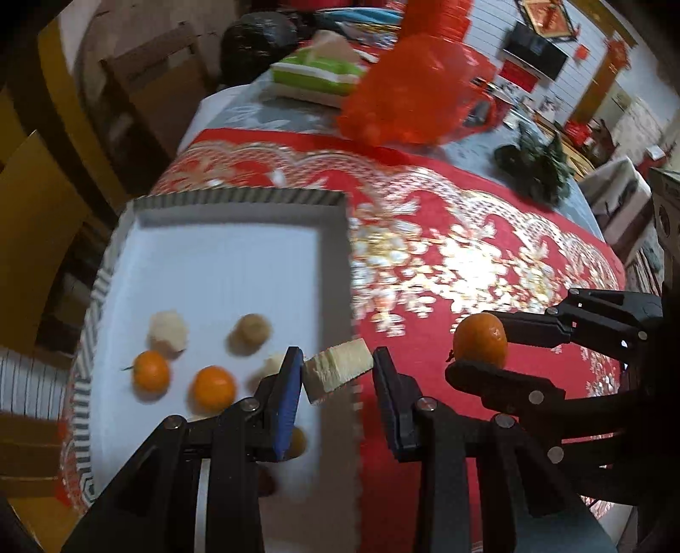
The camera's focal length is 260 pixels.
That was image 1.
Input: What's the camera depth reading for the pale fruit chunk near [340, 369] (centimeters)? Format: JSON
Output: {"value_cm": 10.1}
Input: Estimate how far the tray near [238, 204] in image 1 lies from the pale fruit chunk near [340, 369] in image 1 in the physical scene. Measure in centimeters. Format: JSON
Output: {"value_cm": 18.8}
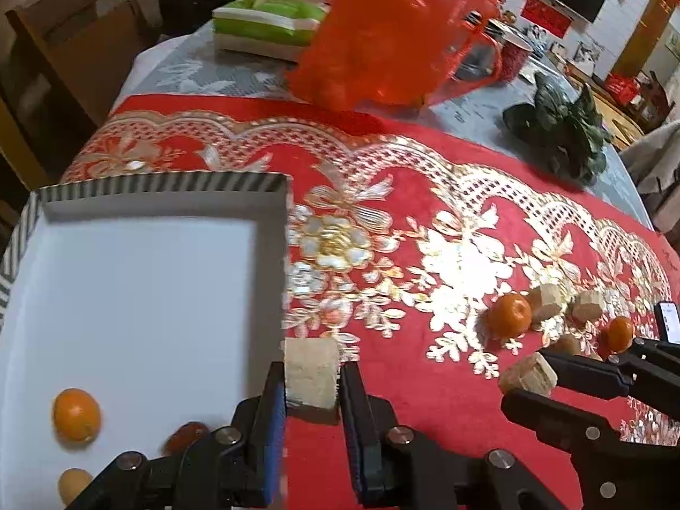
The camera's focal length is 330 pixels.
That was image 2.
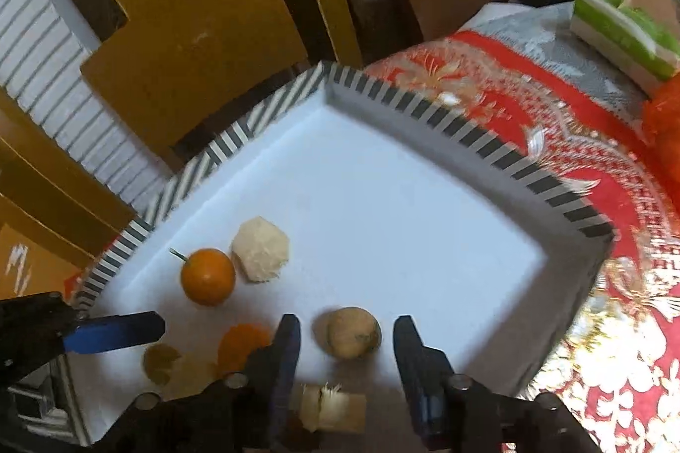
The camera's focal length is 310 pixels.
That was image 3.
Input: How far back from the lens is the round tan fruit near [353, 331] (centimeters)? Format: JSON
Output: {"value_cm": 12.8}
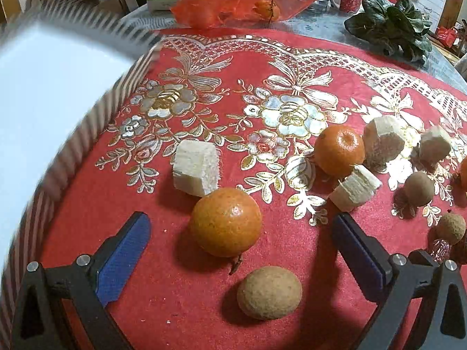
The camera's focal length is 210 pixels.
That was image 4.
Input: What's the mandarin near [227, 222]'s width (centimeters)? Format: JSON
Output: {"value_cm": 3.2}
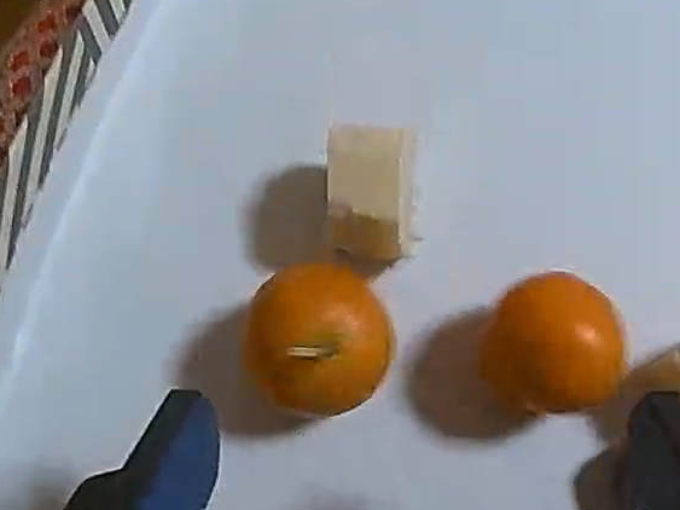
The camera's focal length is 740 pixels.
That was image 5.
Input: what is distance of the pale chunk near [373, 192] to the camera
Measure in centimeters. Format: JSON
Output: {"value_cm": 16.7}
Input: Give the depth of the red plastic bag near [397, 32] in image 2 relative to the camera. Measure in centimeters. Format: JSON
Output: {"value_cm": 22.3}
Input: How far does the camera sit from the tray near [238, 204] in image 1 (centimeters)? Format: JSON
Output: {"value_cm": 22.2}
